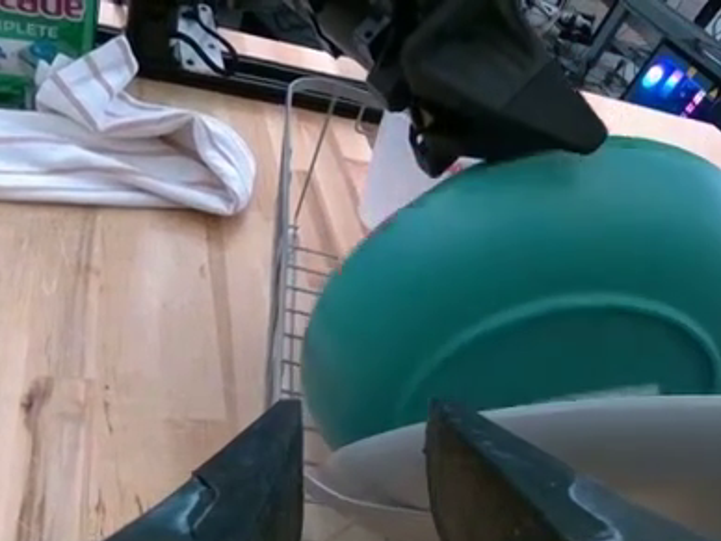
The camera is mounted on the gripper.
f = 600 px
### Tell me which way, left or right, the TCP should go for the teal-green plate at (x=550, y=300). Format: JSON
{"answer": "right"}

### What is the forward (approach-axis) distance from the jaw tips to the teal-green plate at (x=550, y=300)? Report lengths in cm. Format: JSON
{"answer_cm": 13.6}

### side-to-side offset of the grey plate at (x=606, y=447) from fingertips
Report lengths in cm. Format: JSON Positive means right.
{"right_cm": 8.0}

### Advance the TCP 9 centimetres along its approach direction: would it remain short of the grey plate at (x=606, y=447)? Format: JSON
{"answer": false}

